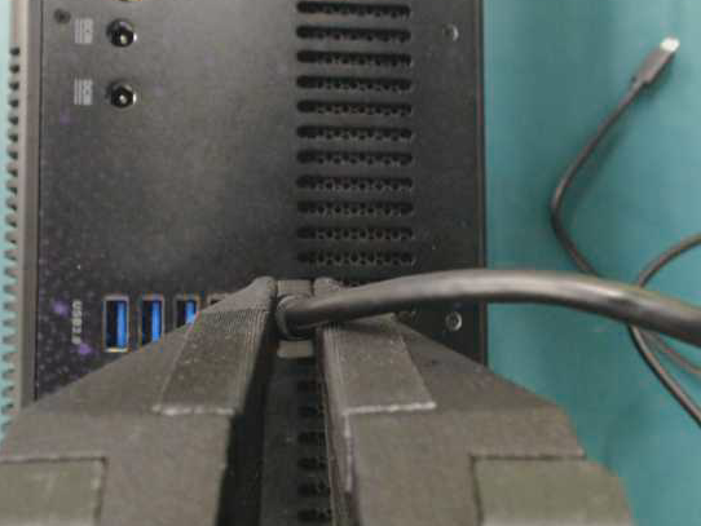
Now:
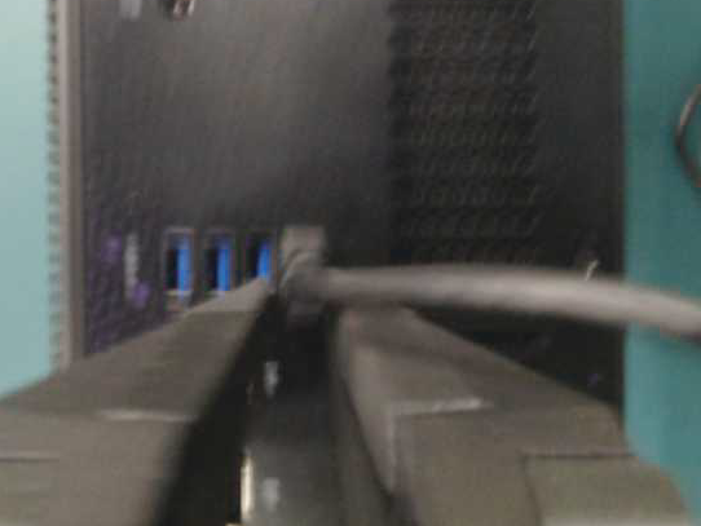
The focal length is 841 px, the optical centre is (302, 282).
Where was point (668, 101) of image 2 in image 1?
[540, 179]
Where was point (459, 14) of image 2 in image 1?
[355, 115]
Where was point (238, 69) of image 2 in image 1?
[173, 153]
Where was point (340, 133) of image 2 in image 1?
[257, 209]
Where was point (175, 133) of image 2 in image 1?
[117, 205]
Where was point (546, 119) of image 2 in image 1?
[424, 201]
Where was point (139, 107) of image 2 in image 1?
[87, 183]
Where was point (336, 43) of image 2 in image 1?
[255, 135]
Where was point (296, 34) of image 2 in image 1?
[222, 126]
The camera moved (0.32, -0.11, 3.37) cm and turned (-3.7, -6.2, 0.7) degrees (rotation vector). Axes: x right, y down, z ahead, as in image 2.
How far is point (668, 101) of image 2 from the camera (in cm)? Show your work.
Same point in image 1: (540, 179)
Lens distortion: small
Without the rotation = (540, 179) rotated by (3.7, 6.2, -0.7) degrees = (643, 115)
Parallax in x = 643 - 668 = -25 px
Pixels from centre = 643 - 302 = 341 px
Depth = (focal length * move right - pixels from centre * move ahead) / parallax = (841 * 0.32 - 341 * 3.37) / (-25) = (269.12 - 1149.17) / (-25) = -880.05 / (-25) = 35.2 cm
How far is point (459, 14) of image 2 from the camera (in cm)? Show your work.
Same point in image 1: (355, 115)
Lens distortion: small
Without the rotation = (355, 115) rotated by (3.7, 6.2, -0.7) degrees = (446, 54)
Parallax in y = 54 - 14 = 40 px
Pixels from centre = 54 - 282 = -228 px
Depth = (focal length * move down - pixels from centre * move ahead) / parallax = (841 * (-0.11) - (-228) * 3.37) / 40 = (-92.51 - (-768.36)) / 40 = 675.85 / 40 = 16.9 cm
